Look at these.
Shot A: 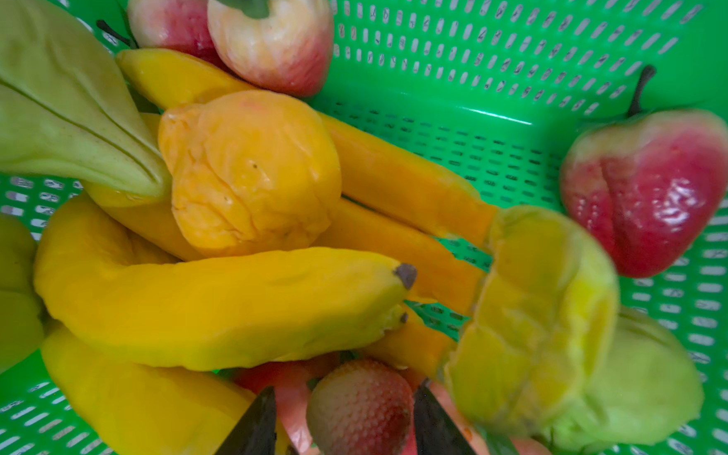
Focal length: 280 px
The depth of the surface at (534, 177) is 18.1 cm.
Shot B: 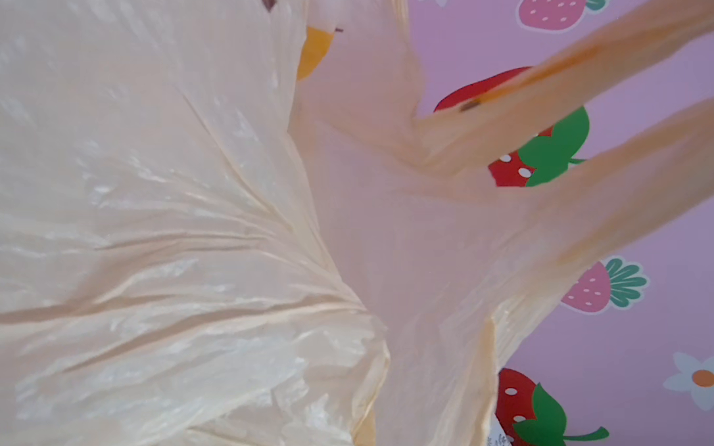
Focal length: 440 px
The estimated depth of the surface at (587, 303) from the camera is 62.6 cm.
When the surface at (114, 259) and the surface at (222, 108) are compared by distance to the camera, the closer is the surface at (114, 259).
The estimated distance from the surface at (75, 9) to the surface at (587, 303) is 65.4 cm.
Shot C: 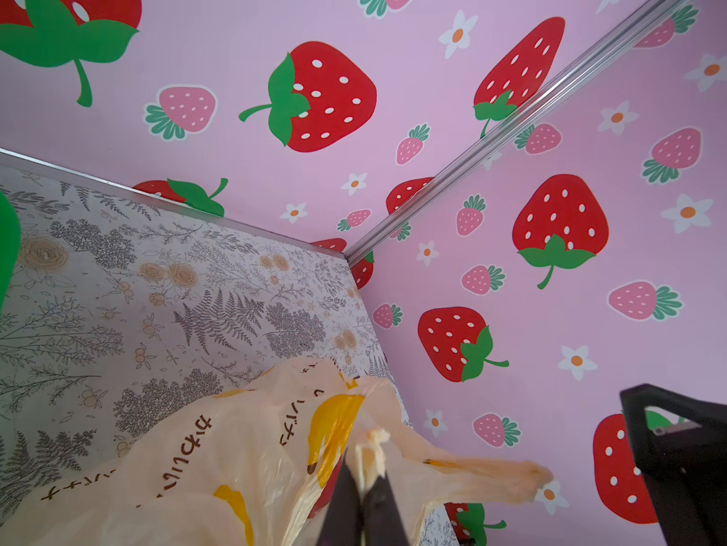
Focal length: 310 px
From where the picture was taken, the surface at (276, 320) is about 55.2 cm away.
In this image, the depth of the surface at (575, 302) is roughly 61.0 cm.
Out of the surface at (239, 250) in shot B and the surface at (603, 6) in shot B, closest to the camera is the surface at (239, 250) in shot B.
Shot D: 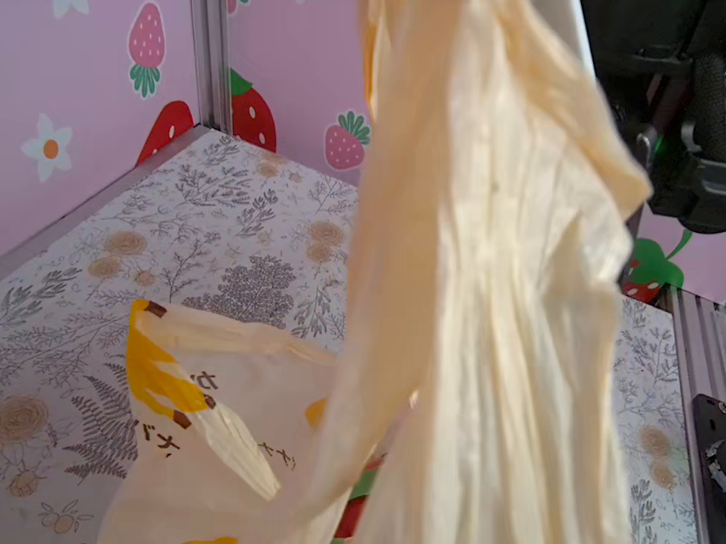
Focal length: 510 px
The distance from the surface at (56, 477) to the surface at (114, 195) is 34.8 cm.
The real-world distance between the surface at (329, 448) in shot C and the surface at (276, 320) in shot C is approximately 38.7 cm.
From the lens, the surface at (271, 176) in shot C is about 58.1 cm away.
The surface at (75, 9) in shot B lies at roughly 7.4 cm from the camera.
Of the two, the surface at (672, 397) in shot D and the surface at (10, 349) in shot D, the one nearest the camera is the surface at (10, 349) in shot D.
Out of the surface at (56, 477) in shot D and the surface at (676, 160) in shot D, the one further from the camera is the surface at (56, 477) in shot D.
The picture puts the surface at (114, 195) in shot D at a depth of 66.0 cm.
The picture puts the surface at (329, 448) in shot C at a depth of 19.1 cm.
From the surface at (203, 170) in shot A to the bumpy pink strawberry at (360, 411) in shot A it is 8.9 cm.
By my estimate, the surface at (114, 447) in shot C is 29.8 cm from the camera.
